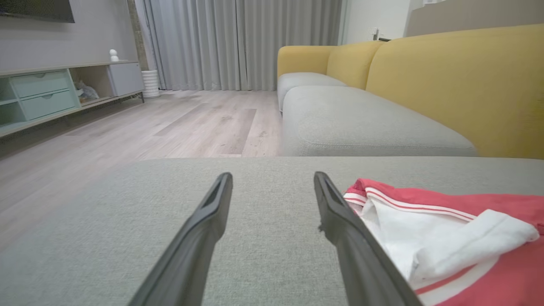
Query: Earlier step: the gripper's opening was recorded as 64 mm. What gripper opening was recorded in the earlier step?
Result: 64 mm
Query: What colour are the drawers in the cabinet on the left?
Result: Pale green
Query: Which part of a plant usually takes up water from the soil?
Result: The roots
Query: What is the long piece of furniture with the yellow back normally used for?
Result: Sitting on
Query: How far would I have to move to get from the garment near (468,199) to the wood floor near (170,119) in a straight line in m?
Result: 2.15 metres
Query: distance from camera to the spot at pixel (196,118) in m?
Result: 1.97 metres
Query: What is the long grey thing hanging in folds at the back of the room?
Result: It is a curtain.
